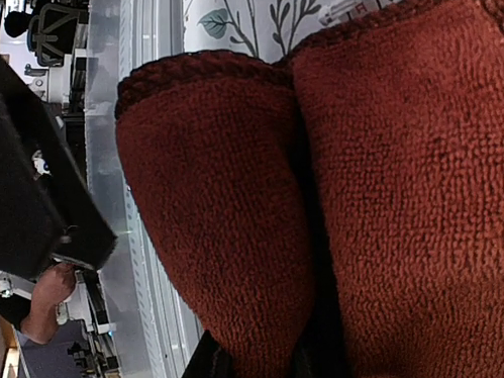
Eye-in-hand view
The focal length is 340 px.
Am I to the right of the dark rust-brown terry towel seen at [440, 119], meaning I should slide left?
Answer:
No.
